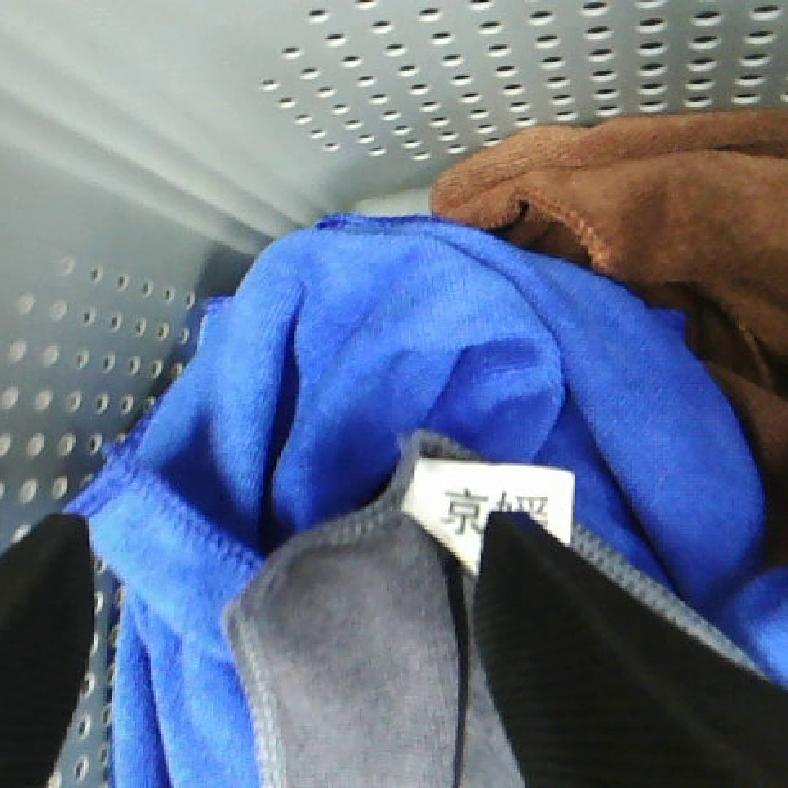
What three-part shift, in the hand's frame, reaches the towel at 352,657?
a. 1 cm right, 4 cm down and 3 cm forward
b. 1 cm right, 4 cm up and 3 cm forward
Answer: a.
